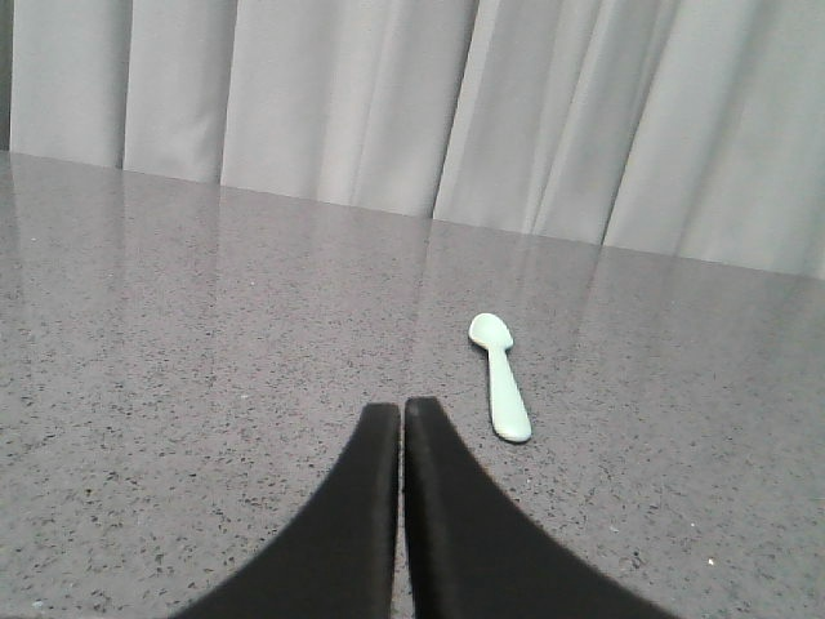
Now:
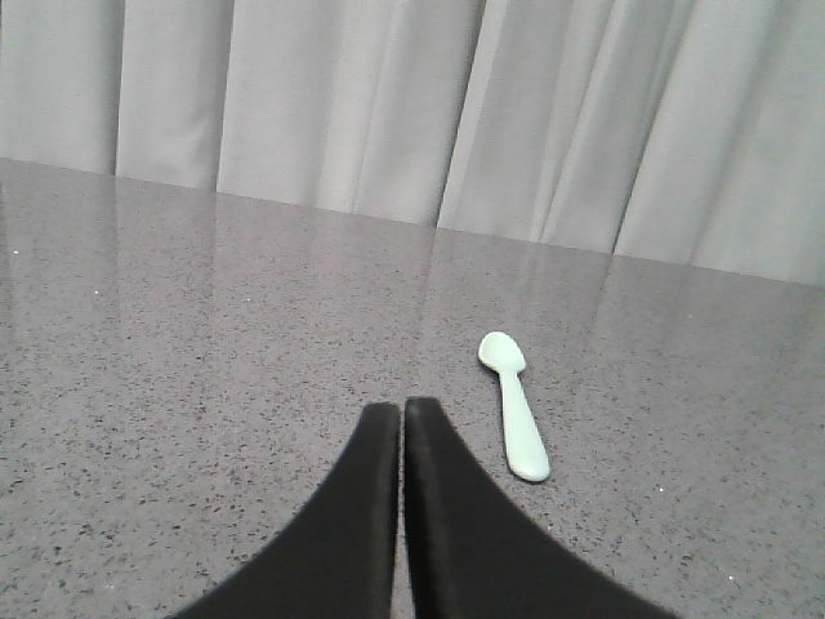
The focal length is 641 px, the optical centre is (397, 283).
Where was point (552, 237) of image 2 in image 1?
[543, 229]
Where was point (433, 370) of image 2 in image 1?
[426, 347]
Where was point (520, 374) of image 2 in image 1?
[507, 351]
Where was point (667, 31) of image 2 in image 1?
[652, 31]
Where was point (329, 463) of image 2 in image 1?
[330, 426]
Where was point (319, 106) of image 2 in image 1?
[318, 102]
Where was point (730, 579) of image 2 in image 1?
[692, 526]
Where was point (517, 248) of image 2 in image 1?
[509, 239]
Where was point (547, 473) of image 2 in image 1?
[528, 436]
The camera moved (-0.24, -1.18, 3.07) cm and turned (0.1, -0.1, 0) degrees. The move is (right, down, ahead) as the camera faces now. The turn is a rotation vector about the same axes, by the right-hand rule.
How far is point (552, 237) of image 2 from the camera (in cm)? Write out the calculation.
In image 1: (543, 229)
Lens distortion: small
Corrected for the turn = (543, 229) rotated by (-0.1, 0.1, 0) degrees = (544, 230)
Parallax in x = 544 - 552 = -8 px, too small to triangulate
Depth ≈ 80.4 cm
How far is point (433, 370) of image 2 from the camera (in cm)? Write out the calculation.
In image 1: (426, 347)
Lens distortion: small
Corrected for the turn = (426, 347) rotated by (-0.1, 0.1, 0) degrees = (427, 348)
Parallax in y = 348 - 370 = -22 px
Pixels from centre = 348 - 283 = 65 px
Depth = (focal length * move down - pixels from centre * move ahead) / parallax = (641 * (-1.18) - 65 * 3.07) / (-22) = (-756.38 - 199.55) / (-22) = -955.93 / (-22) = 43.5 cm
